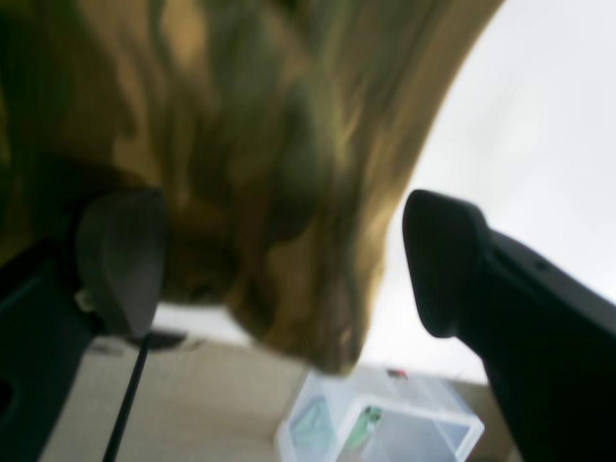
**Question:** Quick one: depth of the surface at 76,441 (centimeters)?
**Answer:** 98.3 centimeters from the camera.

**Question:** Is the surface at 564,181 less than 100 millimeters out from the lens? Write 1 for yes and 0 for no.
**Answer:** 0

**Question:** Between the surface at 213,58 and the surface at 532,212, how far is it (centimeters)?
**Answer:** The distance is about 16.5 centimeters.

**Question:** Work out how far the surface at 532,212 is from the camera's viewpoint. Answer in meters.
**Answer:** The camera is 0.182 meters from the surface at 532,212.

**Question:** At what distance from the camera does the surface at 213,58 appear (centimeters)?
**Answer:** It's about 10.2 centimeters away.

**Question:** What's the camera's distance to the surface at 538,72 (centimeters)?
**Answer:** Maybe 15.7 centimeters.

